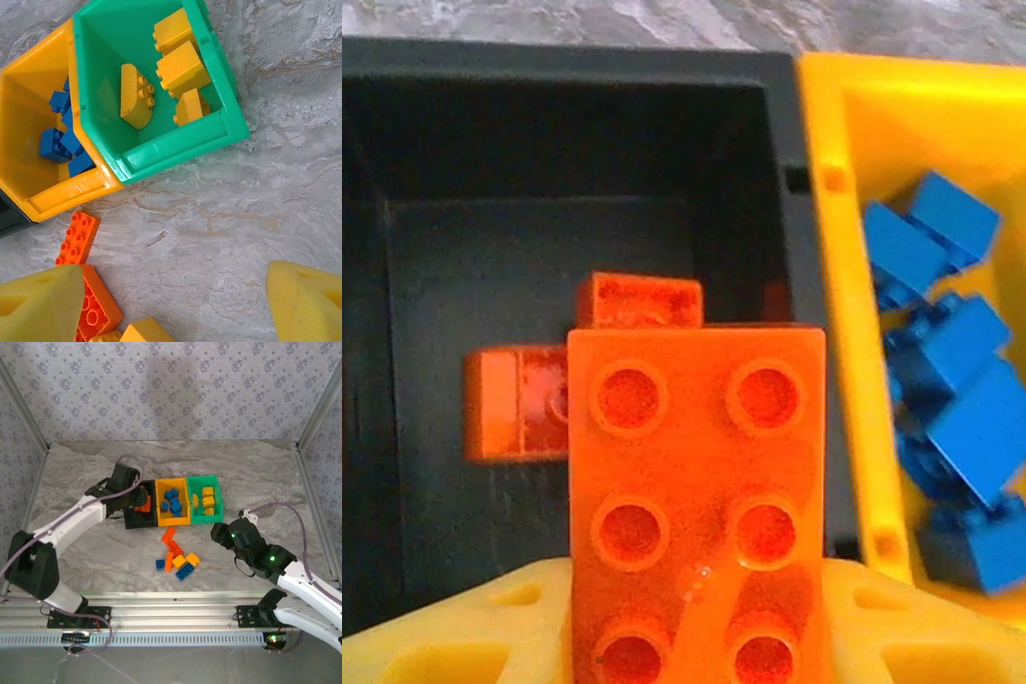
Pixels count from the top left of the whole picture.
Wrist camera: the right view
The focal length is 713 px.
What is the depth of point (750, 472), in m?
0.084
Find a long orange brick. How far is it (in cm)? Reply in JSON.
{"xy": [702, 500], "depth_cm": 8.4}
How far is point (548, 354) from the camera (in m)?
0.207
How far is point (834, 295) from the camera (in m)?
0.172
